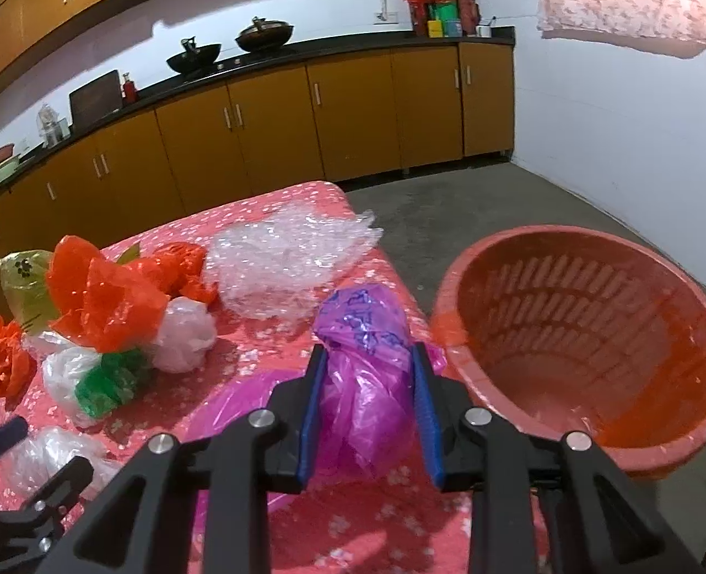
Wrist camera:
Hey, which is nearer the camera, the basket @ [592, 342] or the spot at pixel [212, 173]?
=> The basket @ [592, 342], by the look of it.
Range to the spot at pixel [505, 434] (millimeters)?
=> Looks like 68 millimeters.
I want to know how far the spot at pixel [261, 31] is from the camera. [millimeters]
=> Estimated at 1250 millimeters.
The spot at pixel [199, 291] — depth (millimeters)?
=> Estimated at 246 millimeters.
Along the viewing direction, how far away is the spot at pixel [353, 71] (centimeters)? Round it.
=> Its depth is about 136 centimeters.
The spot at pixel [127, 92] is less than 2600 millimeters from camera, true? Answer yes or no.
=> Yes
